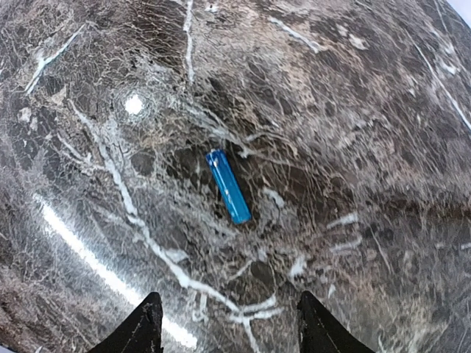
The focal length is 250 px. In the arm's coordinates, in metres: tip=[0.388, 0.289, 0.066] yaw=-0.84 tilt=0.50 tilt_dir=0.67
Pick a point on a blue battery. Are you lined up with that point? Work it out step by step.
Blue battery: pixel (221, 170)
Going straight down, the gripper lands at: (226, 268)
Gap right in the image ≈ -0.003 m
Gap up in the image ≈ 0.058 m
Image right, in the arm's axes = (cos(yaw), sin(yaw)) = (cos(-0.84), sin(-0.84)) = (0.667, -0.745)
Image up, in the arm's axes = (-sin(yaw), cos(yaw)) = (0.745, 0.667)
Move = gap right · image right + gap up · image up = -0.003 · (0.667, -0.745) + 0.058 · (0.745, 0.667) = (0.041, 0.041) m
Goal = tip + move = (0.388, 0.289) + (0.041, 0.041) = (0.429, 0.330) m
Length of the move = √(0.041² + 0.041²) = 0.058 m
Lined up (within 0.02 m)? 0.058 ≥ 0.02, so no
